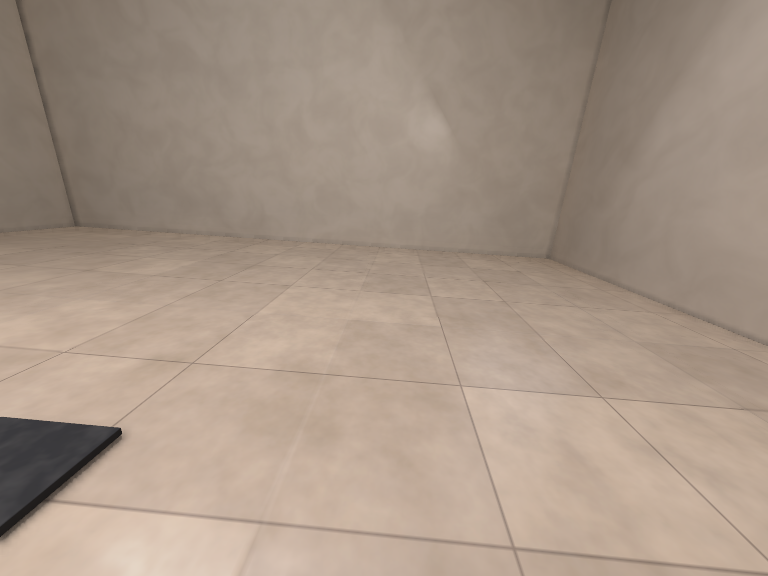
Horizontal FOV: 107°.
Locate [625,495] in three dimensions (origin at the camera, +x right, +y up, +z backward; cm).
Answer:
(51.0, -43.9, -59.8)

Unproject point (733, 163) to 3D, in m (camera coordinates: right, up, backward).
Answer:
(1.921, 0.684, -1.556)

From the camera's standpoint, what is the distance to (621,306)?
1809 mm

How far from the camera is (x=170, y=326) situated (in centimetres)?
119.2

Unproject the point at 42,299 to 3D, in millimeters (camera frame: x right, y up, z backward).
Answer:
(-1660, -56, -1376)

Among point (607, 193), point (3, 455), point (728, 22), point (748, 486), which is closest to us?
point (3, 455)

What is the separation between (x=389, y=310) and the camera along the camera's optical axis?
150.9 cm

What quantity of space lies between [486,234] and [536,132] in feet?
3.740

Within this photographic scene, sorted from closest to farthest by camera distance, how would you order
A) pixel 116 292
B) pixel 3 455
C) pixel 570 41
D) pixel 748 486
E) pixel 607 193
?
pixel 3 455 < pixel 748 486 < pixel 116 292 < pixel 607 193 < pixel 570 41

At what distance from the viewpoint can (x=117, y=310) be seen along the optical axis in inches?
51.53

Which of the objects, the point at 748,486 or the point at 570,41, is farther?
the point at 570,41

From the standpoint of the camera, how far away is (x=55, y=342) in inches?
40.30

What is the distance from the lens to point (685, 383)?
1015mm

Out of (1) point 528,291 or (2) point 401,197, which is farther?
(2) point 401,197

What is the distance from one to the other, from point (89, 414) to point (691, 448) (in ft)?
5.068

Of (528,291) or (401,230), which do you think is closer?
(528,291)

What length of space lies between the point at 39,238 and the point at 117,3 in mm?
2469

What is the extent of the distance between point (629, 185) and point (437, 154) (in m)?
1.732

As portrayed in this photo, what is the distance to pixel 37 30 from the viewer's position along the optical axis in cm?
295.0

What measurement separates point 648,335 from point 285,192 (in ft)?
11.115

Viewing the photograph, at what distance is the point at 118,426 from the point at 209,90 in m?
3.603

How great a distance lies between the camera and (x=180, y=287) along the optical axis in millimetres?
1655

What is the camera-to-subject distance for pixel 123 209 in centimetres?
346.6
